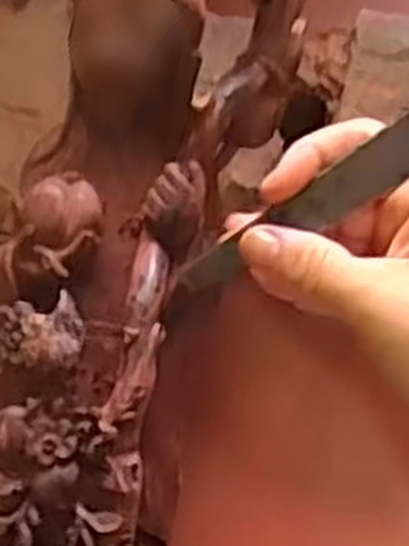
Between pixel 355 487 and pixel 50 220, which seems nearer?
pixel 50 220

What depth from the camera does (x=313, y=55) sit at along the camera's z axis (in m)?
0.485

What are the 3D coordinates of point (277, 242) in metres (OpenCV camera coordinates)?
(0.026, -0.011, 0.357)

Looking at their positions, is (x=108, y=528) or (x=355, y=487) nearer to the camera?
(x=108, y=528)

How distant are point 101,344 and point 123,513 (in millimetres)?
70

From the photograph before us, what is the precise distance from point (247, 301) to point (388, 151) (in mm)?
203

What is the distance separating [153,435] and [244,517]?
132 mm

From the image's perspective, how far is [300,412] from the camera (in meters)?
0.536

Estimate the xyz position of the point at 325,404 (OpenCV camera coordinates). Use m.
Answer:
(0.064, 0.070, 0.534)

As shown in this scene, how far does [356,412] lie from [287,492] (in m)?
0.056

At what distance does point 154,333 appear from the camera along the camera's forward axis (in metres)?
0.389

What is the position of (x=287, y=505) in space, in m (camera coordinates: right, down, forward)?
(0.044, 0.124, 0.534)

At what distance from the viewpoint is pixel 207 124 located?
1.292 feet

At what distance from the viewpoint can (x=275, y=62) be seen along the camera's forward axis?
411mm

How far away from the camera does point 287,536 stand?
53.2 cm

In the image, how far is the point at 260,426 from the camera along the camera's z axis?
0.540 metres

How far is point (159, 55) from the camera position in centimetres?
40.1

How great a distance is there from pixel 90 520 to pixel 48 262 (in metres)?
0.101

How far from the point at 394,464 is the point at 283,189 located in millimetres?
225

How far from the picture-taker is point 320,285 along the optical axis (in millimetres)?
345
